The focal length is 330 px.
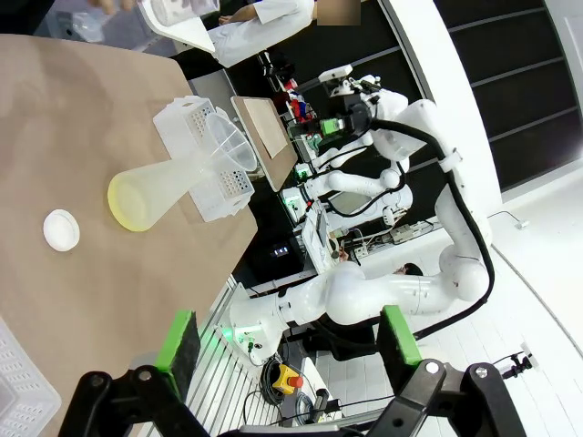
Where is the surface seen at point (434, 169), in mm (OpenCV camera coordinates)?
(2310, -875, 4881)

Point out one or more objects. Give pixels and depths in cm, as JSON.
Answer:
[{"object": "flask", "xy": [156, 191], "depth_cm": 47.1}]

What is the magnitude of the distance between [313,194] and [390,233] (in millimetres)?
3399

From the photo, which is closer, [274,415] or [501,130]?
[274,415]

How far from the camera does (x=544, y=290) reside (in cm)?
265.6

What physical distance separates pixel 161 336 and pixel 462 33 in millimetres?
5372

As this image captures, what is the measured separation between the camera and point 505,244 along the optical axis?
3.71 metres

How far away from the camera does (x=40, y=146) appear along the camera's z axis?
0.35 metres

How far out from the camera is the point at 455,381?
0.350ft

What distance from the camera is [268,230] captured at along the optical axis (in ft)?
6.97

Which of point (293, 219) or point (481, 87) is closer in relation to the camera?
point (293, 219)

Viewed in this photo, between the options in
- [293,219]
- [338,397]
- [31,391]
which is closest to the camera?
[31,391]

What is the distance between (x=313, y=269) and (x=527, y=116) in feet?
15.29

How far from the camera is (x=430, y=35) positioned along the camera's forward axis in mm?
3896

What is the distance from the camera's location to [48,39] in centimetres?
38.7

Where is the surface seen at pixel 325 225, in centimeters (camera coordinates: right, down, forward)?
(29.4, 0.7, 268.4)

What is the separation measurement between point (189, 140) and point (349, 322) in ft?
1.88

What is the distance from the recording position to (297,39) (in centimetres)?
452.5
